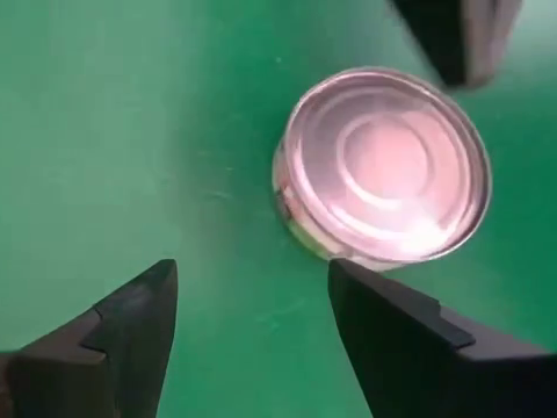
Find the gripper-frame vertical offset from the pointing axis to the can near (384, 179). Use mm.
Moving 14 mm up aligns it.
If we only count the gripper's forward direction, how far is the can near (384, 179) from the fingertips? Use mm.
51 mm ahead.
how far sideways is the can near (384, 179) from the tool tip
Use mm.
54 mm to the right or so.
